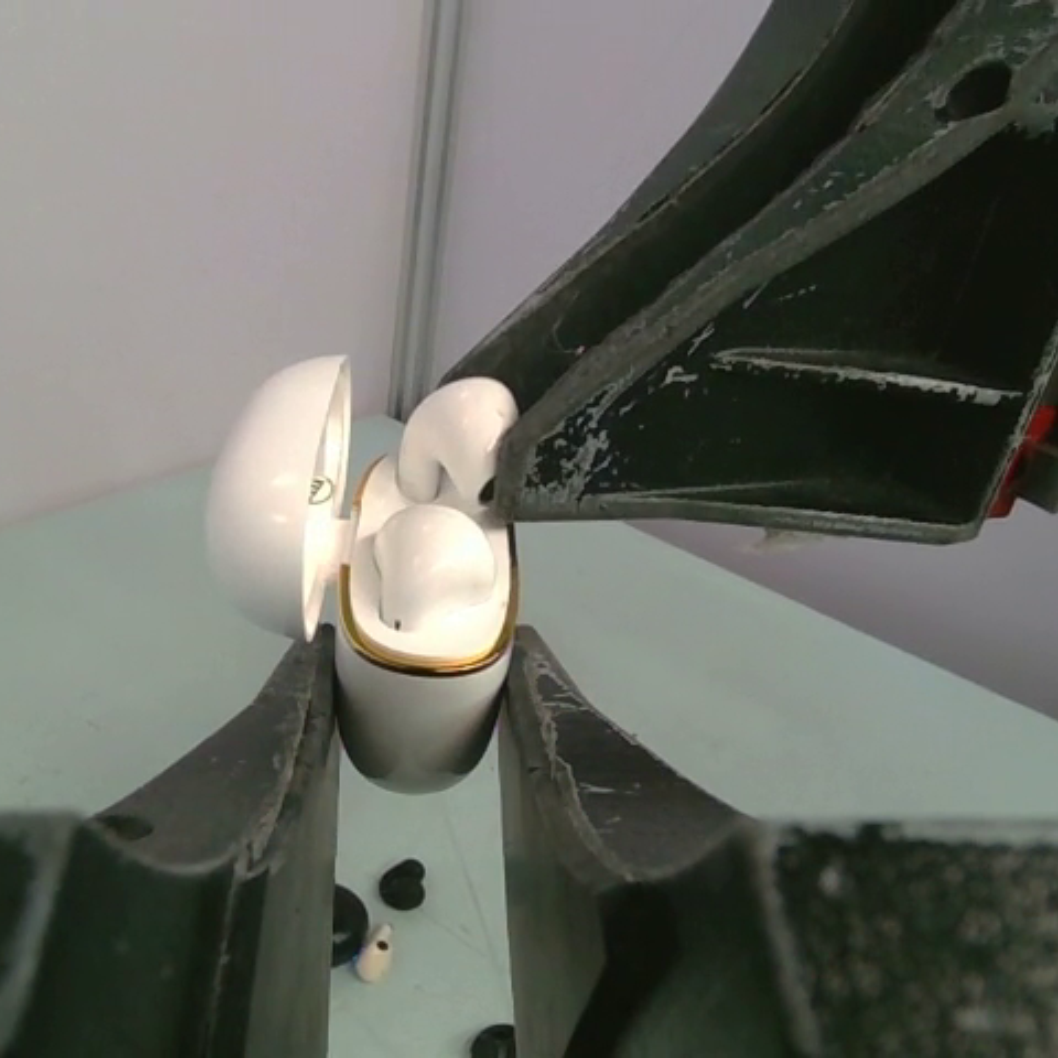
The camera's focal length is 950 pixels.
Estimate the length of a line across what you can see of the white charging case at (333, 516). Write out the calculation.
Actual span ≈ 5.2 cm
Endpoints: (247, 403), (492, 726)
Span in the image = √((492 - 247)² + (726 - 403)²) = 405 px
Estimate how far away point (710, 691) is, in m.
0.629
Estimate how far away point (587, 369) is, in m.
0.129
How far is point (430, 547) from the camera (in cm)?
11.5
